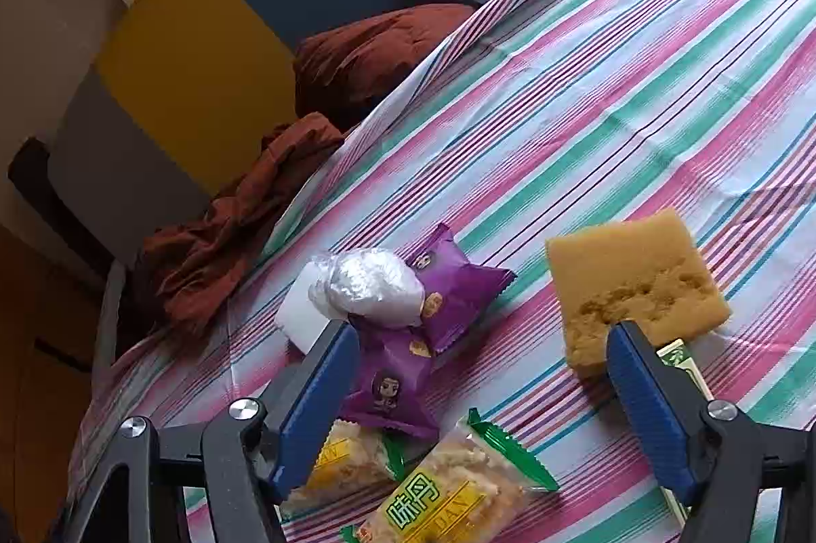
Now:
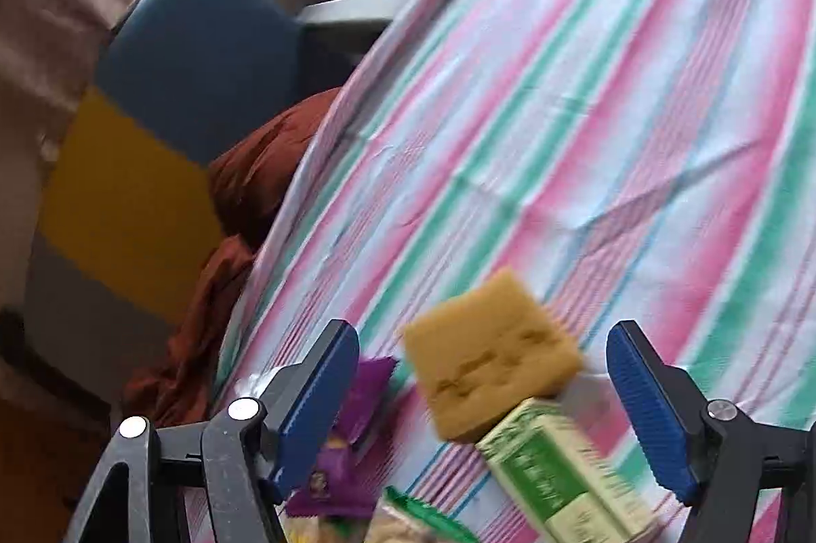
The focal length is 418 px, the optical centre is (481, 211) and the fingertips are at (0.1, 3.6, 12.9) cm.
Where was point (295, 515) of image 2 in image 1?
[345, 420]
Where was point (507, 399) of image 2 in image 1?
[656, 336]
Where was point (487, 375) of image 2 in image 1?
[639, 307]
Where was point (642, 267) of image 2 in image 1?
[782, 249]
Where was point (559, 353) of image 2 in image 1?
[709, 304]
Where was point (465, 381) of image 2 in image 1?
[613, 308]
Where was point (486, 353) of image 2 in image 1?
[644, 285]
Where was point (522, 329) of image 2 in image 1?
[682, 271]
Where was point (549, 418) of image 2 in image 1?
[697, 363]
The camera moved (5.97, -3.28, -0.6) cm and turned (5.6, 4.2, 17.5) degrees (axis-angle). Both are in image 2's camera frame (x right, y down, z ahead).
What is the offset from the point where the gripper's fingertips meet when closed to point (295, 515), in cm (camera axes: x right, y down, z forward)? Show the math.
In image 1: (345, 420)
Lens distortion: too large to triangulate
Estimated depth ≈ 17.2 cm
Right of the camera ≈ -10.5 cm
Down from the camera ≈ 17.2 cm
Offset = (right, down, depth) - fingertips = (-10.5, 17.2, 17.2) - (0.1, 3.6, 12.9) = (-10.6, 13.6, 4.3) cm
Would the fingertips close on that exact spot? no
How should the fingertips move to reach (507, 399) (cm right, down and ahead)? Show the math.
In image 1: (656, 336)
Lens distortion: too large to triangulate
Estimated depth ≈ 15.2 cm
Right of the camera ≈ 1.0 cm
Down from the camera ≈ 7.4 cm
Offset = (right, down, depth) - fingertips = (1.0, 7.4, 15.2) - (0.1, 3.6, 12.9) = (0.9, 3.8, 2.3) cm
Would the fingertips close on that exact spot? no
